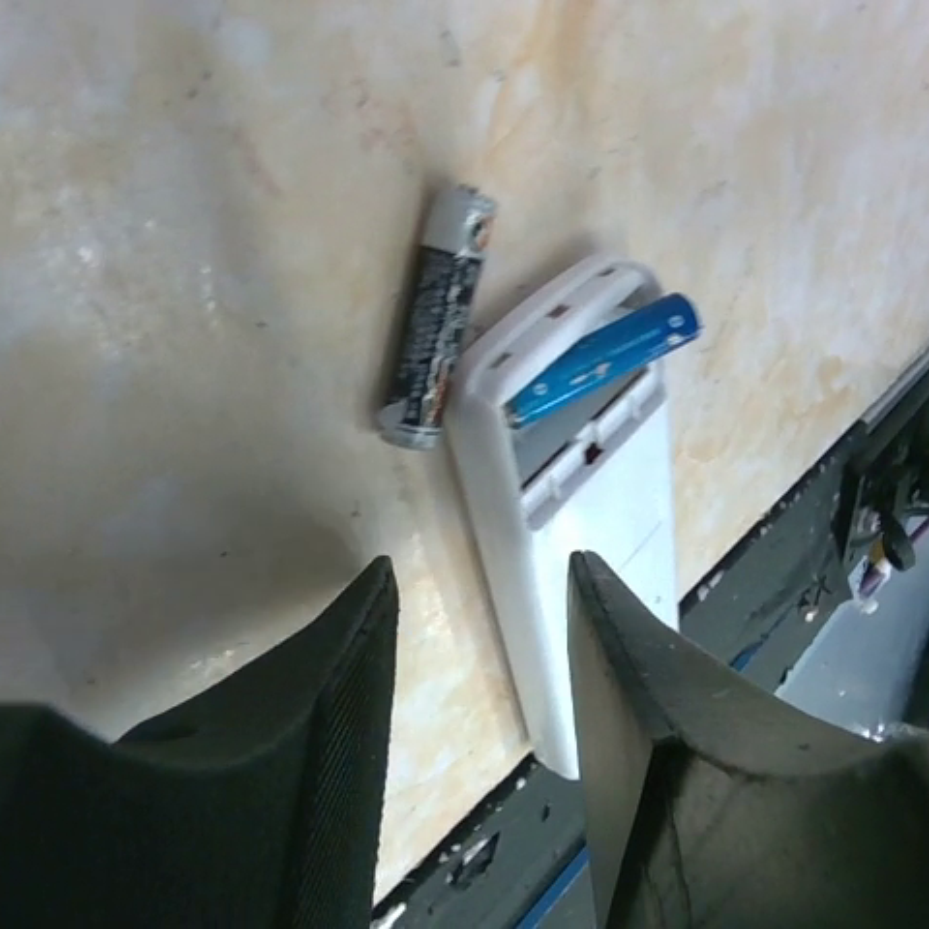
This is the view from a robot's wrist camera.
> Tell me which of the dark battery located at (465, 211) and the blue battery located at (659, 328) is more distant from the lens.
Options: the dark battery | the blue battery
the blue battery
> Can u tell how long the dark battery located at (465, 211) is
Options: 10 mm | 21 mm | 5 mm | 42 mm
42 mm
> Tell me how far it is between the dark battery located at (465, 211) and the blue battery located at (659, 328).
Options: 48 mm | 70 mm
48 mm
